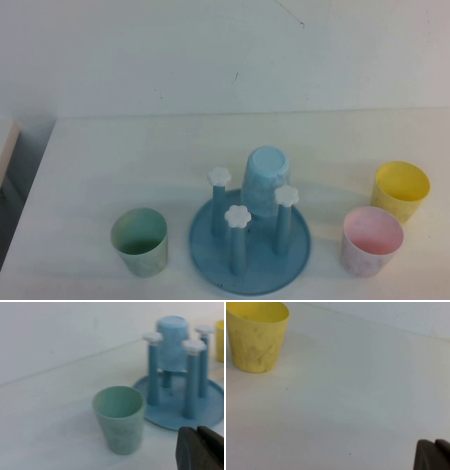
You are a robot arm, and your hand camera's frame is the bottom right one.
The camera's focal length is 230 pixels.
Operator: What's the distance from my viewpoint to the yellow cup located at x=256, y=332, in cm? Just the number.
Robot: 28.1
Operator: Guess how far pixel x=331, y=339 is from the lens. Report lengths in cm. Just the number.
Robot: 46.9
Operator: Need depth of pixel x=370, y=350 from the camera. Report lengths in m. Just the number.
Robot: 0.487
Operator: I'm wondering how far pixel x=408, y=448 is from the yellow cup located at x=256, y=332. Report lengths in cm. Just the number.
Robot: 24.6
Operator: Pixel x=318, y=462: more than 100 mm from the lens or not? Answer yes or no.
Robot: yes
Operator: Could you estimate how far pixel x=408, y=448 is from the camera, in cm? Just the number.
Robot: 31.9
